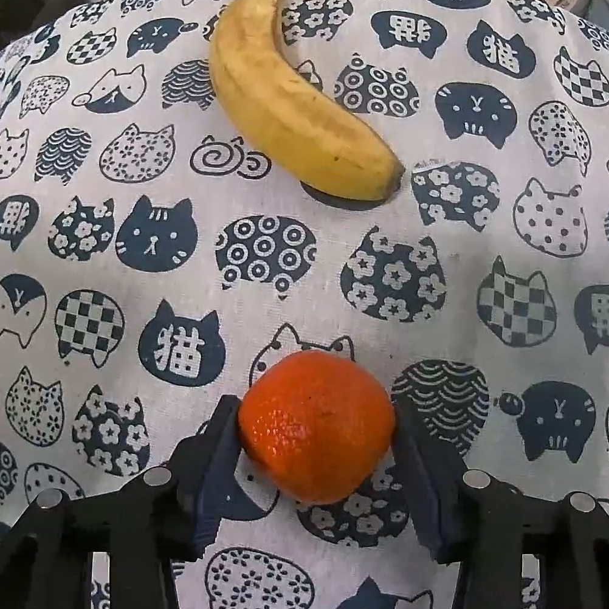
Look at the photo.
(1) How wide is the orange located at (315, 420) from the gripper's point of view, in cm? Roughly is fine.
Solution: Maybe 4 centimetres.
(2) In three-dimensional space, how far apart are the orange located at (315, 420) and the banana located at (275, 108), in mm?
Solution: About 110 millimetres, straight-line.
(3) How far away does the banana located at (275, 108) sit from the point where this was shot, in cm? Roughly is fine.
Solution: The banana located at (275, 108) sits about 13 centimetres away.
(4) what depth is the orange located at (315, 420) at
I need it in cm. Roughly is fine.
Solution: Maybe 10 centimetres.
